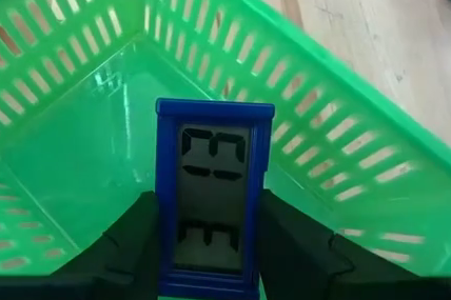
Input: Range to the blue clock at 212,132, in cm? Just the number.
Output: 9.3
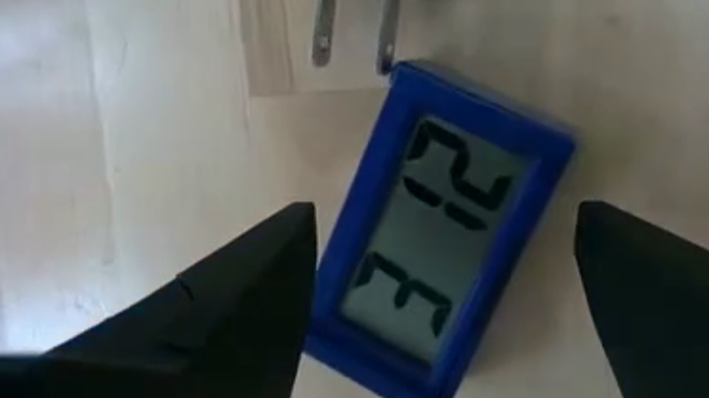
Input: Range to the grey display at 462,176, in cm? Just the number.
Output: 10.6
